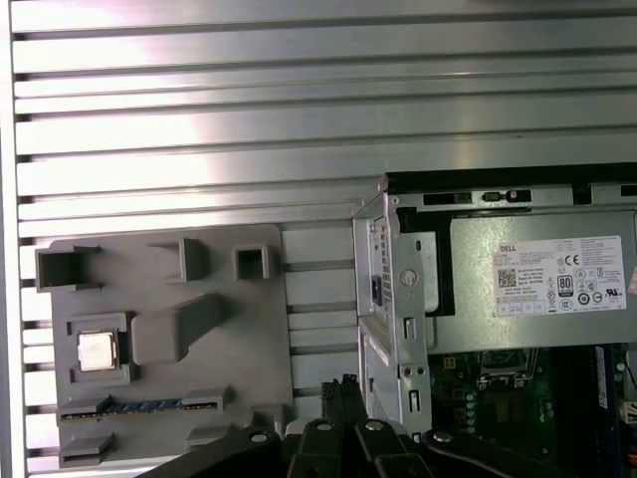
Let me know the depth of the surface at 556,98. In centimetres, please.
approximately 39.1 cm
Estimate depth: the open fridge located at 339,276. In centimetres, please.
not in view
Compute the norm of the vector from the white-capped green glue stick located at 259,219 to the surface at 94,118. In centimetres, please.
not in the image
depth of the surface at 399,375
In centimetres, please.
approximately 20.6 cm
What depth does the camera see the memory stick located at 150,404 at (centimetres)?
approximately 35.2 cm
